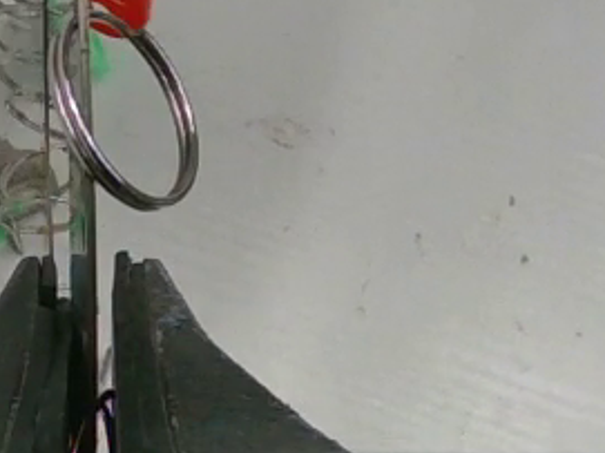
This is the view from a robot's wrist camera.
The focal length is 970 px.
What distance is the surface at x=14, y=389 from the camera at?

~0.09 m

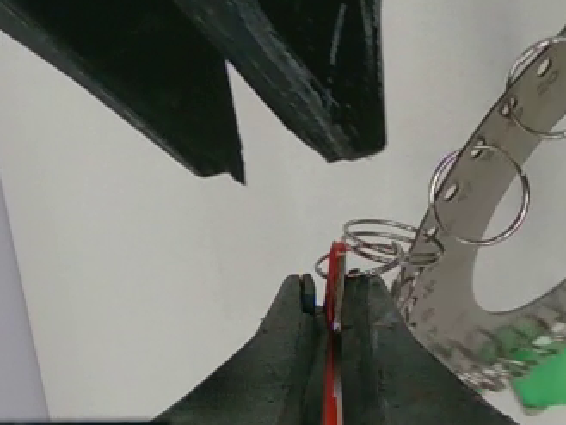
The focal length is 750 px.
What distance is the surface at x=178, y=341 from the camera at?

~0.57 m

